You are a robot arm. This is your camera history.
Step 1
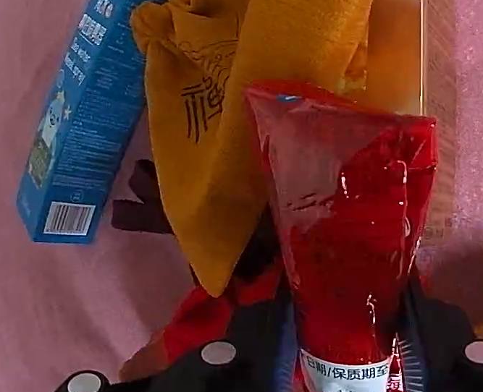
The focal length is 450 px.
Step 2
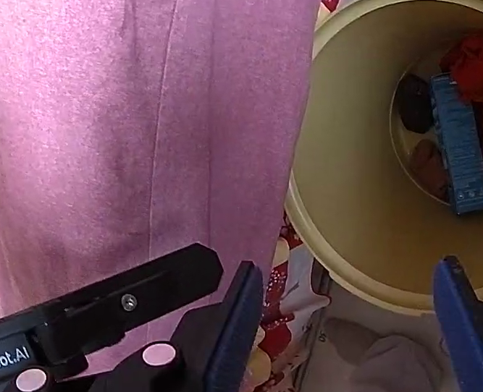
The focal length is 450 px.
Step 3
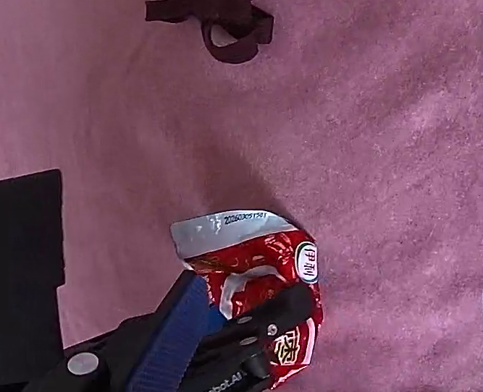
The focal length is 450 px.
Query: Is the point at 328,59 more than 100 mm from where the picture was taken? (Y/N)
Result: Y
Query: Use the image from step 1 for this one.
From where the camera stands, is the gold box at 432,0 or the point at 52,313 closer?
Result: the gold box at 432,0
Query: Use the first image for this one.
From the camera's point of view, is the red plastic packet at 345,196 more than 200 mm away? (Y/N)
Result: N
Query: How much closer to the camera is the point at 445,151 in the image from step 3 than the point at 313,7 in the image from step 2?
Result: 132 mm
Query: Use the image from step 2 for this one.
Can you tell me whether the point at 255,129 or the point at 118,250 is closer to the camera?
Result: the point at 118,250
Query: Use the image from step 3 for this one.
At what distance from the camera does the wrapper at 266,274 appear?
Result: 213 mm
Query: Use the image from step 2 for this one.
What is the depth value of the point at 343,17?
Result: 336 mm
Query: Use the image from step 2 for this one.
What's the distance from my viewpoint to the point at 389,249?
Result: 445 mm
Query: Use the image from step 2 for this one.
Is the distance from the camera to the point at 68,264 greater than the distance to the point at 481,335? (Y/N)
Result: Y
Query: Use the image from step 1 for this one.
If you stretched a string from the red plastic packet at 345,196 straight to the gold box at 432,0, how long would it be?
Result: 87 mm
